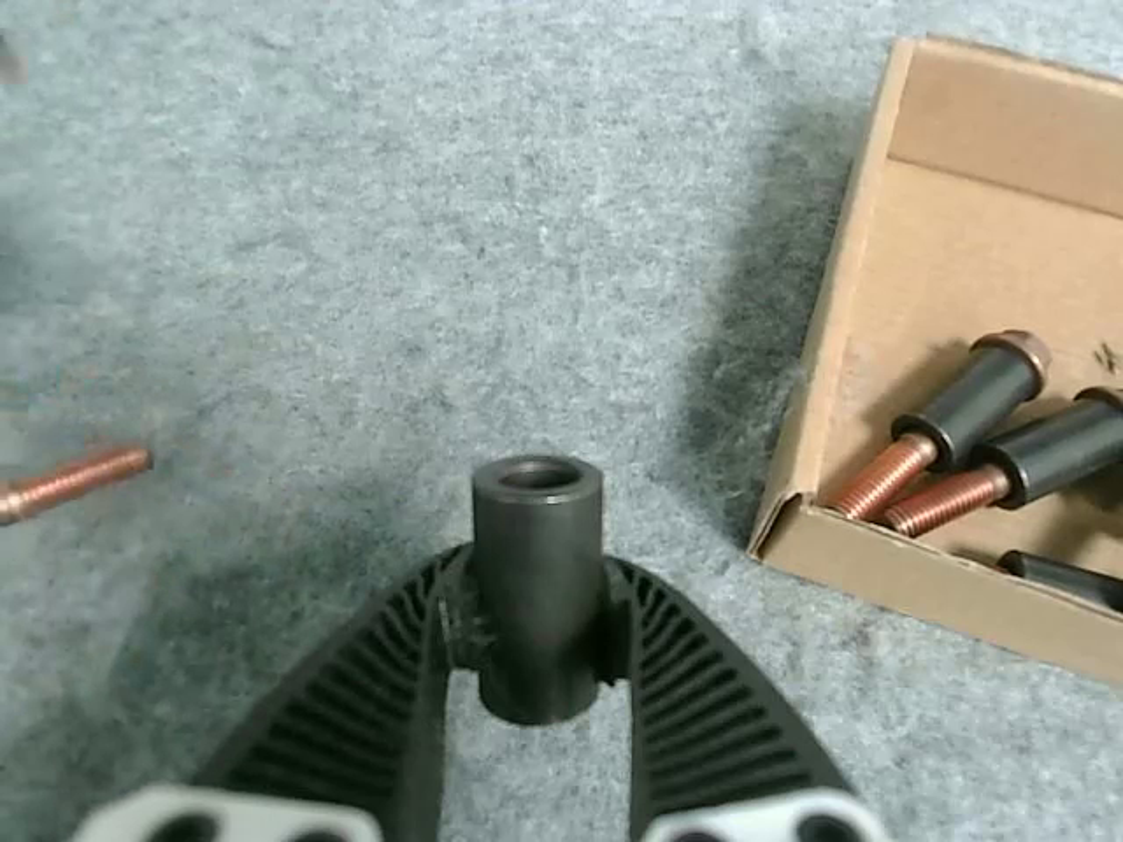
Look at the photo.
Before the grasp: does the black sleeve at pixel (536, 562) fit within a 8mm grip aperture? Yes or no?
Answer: No
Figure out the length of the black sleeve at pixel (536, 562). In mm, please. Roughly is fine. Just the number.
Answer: 39
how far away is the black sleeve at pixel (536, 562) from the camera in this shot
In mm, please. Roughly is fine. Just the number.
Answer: 107
